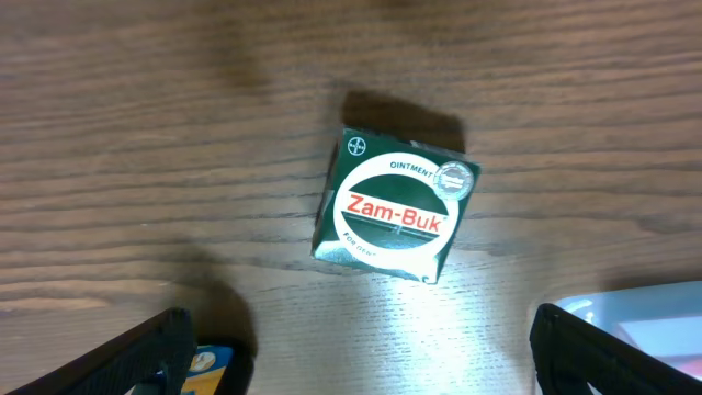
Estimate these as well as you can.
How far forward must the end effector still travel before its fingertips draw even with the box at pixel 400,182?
Estimated 69 millimetres.
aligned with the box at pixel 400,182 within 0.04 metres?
Yes.
